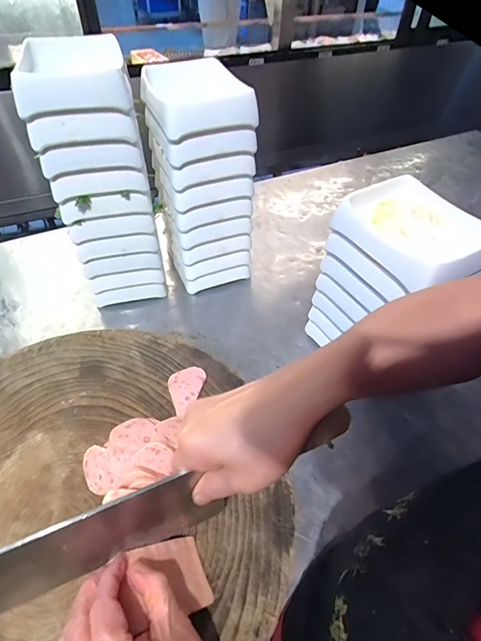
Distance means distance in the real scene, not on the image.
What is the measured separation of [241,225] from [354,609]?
0.510 m

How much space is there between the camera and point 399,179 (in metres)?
0.477

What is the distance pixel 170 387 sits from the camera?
17.20 inches

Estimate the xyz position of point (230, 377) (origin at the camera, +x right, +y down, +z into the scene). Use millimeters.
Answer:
(-13, 69, 454)

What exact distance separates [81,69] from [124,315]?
37.1cm

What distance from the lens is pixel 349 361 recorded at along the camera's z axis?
256mm

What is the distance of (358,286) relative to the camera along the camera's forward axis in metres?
0.478

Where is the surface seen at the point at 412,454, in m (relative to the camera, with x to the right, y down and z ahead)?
(0.238, 0.185, 0.514)

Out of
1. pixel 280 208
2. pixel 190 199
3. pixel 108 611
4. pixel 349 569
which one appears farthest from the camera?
pixel 280 208

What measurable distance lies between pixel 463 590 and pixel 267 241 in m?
0.662

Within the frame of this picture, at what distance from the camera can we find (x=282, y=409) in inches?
9.46

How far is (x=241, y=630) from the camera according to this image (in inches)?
11.67

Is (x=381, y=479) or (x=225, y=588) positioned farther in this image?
(x=381, y=479)

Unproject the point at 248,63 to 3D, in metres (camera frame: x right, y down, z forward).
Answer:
(0.022, -0.734, 1.065)

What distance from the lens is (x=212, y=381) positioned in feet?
1.476

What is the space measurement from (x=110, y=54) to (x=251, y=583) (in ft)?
2.060

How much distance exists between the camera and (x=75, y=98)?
42.4cm

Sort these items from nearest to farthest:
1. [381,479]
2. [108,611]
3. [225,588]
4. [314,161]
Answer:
[108,611], [225,588], [381,479], [314,161]

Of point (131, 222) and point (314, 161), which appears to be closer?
point (131, 222)

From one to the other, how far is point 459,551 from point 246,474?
125mm

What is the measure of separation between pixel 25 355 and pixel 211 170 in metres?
0.345

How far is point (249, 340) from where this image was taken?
0.622 m
